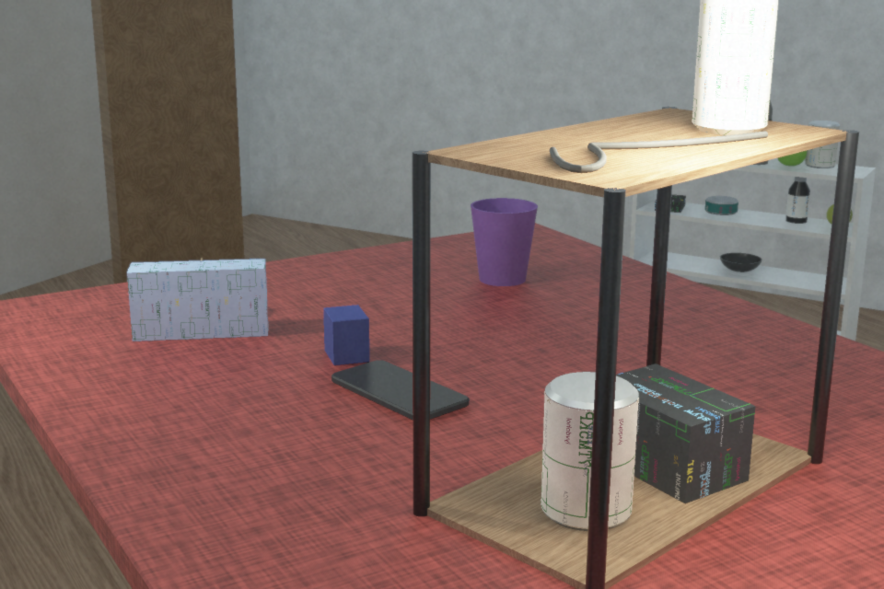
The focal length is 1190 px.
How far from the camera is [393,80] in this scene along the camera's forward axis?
504.9cm

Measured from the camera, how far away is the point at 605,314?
2.599ft

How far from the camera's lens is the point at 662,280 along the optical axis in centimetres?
115.9

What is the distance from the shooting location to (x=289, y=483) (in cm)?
103.5

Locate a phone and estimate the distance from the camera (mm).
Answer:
[396, 388], 1224 mm

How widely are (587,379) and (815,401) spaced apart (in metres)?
0.243

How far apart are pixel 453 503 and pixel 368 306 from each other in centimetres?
55.8

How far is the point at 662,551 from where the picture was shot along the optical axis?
92.1cm

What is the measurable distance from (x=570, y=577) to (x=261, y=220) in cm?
475.4

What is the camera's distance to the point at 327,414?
1.180 meters

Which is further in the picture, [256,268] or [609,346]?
[256,268]

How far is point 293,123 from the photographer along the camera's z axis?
537.2cm

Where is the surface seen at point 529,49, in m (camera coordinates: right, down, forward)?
(0.348, -0.971, 4.698)

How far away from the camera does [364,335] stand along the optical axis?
1308 millimetres

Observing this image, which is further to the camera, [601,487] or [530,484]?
[530,484]

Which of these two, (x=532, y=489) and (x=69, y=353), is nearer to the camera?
(x=532, y=489)

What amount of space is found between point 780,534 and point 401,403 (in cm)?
39.8

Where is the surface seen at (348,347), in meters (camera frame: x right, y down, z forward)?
(-0.103, 0.058, 1.306)
